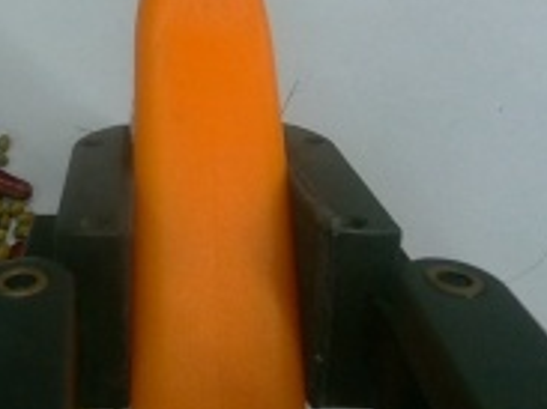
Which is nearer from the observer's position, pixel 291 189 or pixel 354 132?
pixel 291 189

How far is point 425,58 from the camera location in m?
0.235

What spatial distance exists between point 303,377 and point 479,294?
0.94 inches

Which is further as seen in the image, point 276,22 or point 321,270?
point 276,22

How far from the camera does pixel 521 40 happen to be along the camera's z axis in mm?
248

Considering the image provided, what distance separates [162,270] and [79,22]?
0.508 feet

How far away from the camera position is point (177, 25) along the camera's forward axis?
0.106 m

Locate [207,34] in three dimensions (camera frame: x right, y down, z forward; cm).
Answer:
(-1.1, -2.8, 10.6)

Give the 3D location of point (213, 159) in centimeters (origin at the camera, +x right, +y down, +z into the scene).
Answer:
(-0.9, -0.6, 9.2)

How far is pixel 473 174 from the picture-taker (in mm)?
217

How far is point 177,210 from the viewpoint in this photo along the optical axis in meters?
0.088

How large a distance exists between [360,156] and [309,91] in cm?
2.8

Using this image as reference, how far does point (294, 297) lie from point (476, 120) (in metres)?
0.158

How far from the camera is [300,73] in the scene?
0.726 feet

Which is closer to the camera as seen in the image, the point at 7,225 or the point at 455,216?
the point at 7,225

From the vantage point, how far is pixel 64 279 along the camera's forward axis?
2.74 inches

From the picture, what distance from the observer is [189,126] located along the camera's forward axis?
9.4 cm

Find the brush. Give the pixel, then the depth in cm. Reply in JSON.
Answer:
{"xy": [210, 156], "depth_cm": 9.2}
